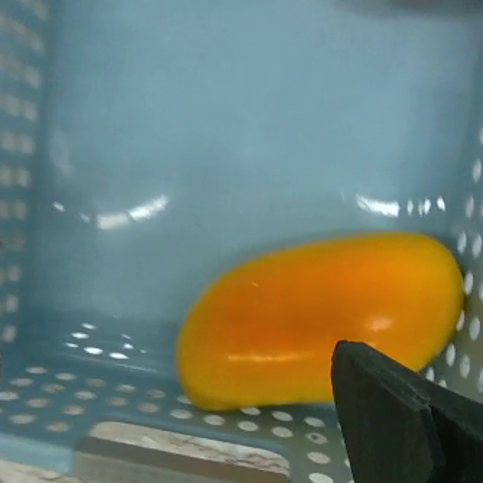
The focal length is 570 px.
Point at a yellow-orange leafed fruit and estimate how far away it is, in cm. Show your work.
Pixel: (263, 330)
Endpoints: (179, 345), (461, 298)
Size in the image = √((461 − 179)² + (345 − 298)²) = 286 px
True size ≈ 11.3 cm
Depth = focal length × true size / size in the image = 570 × 11.3 / 286 = 22.5 cm
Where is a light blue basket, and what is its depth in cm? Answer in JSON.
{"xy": [169, 107], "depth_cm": 26.7}
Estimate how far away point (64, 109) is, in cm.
27.4
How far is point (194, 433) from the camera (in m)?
0.23
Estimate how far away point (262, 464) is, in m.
0.22
